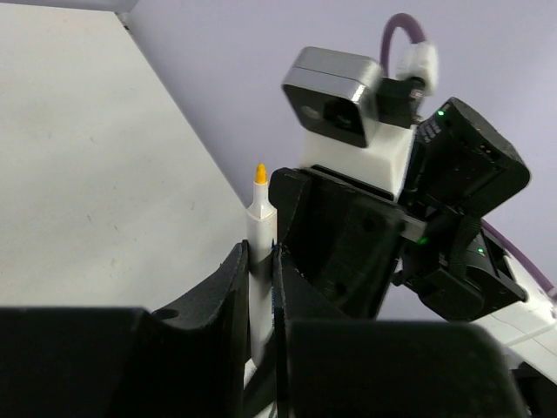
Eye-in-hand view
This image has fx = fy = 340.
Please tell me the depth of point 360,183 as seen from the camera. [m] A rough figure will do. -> It's roughly 0.19 meters from the lens.
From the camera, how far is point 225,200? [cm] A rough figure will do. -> 66 centimeters from the camera.
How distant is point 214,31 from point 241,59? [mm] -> I'd say 69 millimeters.
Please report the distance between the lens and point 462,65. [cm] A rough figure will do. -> Somewhere near 51 centimeters.
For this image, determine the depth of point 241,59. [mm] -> 622 millimeters, roughly.
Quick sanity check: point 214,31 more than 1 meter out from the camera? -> no
